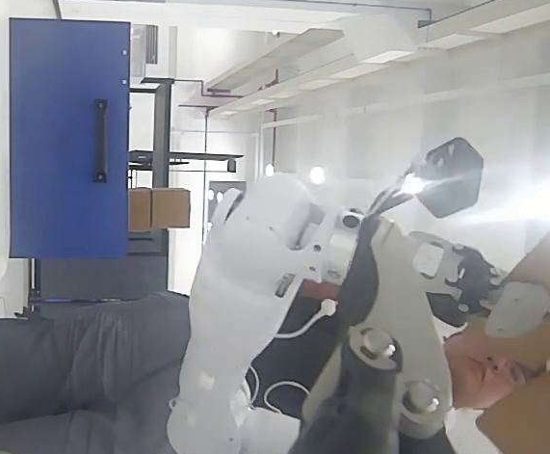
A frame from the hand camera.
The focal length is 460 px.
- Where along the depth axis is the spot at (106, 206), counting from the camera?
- 0.73 m.
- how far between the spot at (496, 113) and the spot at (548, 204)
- 1.09 m.
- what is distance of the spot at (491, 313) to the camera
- 0.45 m.
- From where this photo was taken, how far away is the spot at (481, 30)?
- 5.41 m.
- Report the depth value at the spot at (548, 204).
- 5.05 m.
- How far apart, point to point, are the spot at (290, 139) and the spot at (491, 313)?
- 7.51 m.
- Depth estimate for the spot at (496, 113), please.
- 5.49 m.
